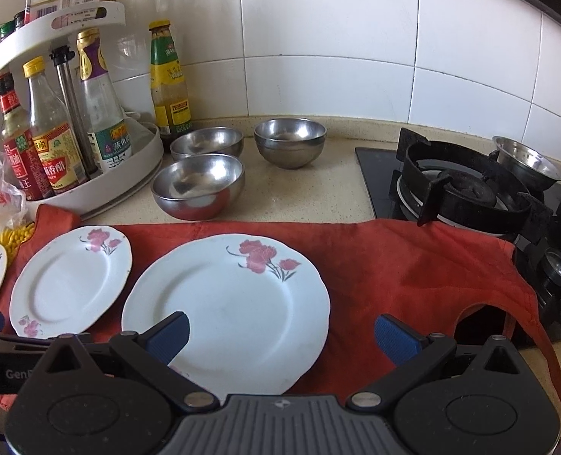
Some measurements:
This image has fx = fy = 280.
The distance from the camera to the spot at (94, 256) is 28 centimeters.
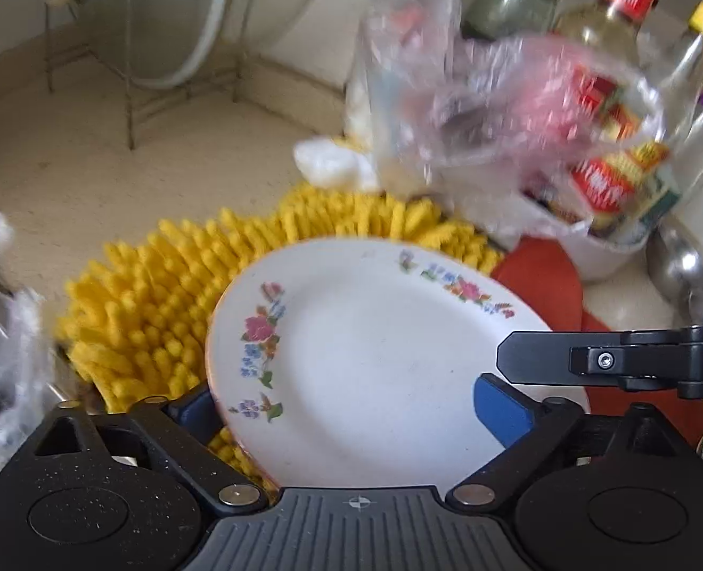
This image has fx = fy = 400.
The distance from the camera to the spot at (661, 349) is 8 centimeters.
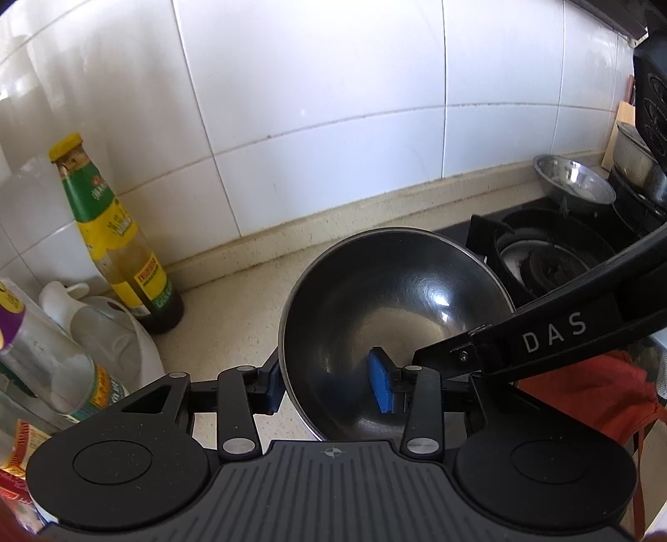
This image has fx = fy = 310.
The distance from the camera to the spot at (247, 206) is 38 centimeters.
